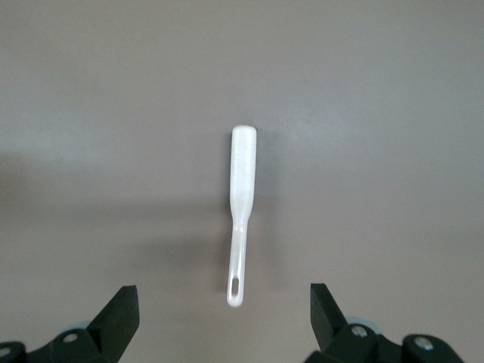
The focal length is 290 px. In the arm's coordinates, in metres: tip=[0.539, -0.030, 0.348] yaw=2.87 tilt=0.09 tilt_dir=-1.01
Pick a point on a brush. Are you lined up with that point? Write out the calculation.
Brush: at (240, 215)
Spot straight below the gripper: (248, 209)
Offset right in the picture ≈ -0.012 m
Offset up in the picture ≈ -0.010 m
Picture right, in the arm's axes = (cos(yaw), sin(yaw)) = (cos(2.87), sin(2.87)) = (-0.963, 0.268)
Picture up, in the arm's axes = (-sin(yaw), cos(yaw)) = (-0.268, -0.963)
Move = offset right × picture right + offset up × picture up = -0.012 × (-0.963, 0.268) + (-0.010) × (-0.268, -0.963) = (0.014, 0.006) m
Target = tip + move = (0.539, -0.030) + (0.014, 0.006) = (0.553, -0.024) m
Length of the move = √(0.014² + 0.006²) = 0.015 m
Lined up (within 0.02 m)? 0.015 < 0.02, so yes
